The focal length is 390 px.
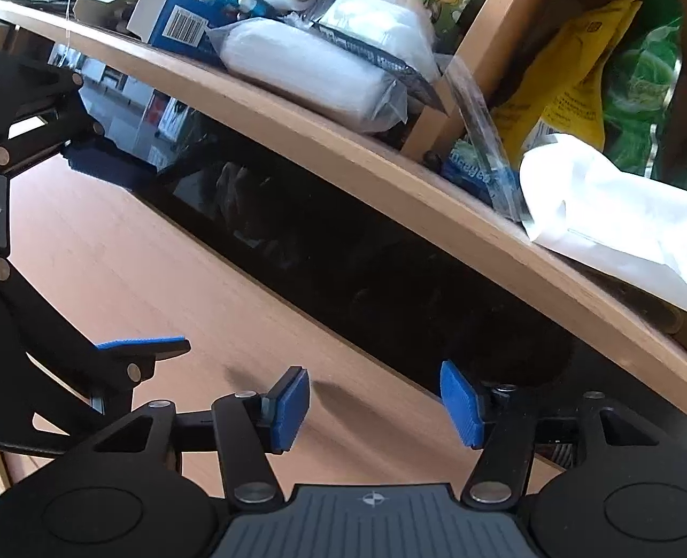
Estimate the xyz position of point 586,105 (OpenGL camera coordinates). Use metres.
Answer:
(0.180, 0.132, -0.239)

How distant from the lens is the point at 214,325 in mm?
175

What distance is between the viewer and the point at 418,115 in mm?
208

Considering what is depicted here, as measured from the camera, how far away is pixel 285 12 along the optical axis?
0.191 metres

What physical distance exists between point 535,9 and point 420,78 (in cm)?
21.2

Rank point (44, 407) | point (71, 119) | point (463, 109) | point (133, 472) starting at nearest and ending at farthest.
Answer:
point (133, 472), point (44, 407), point (71, 119), point (463, 109)

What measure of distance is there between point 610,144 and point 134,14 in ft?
1.049

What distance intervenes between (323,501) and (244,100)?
0.368 feet

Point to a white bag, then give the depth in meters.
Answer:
(649, 227), 0.087 meters

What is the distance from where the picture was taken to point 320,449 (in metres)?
0.170

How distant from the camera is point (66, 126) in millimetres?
124

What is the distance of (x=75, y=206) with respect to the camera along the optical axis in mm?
197

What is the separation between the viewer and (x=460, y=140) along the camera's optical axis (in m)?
0.191

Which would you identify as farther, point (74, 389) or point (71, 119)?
point (71, 119)

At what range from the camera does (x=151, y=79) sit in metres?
0.126

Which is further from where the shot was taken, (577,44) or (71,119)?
(577,44)

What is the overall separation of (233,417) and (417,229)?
0.069 m

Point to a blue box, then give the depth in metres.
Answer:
(178, 21), 0.148 metres

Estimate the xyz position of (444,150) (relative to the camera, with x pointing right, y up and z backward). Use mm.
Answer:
(54, 70, -204)
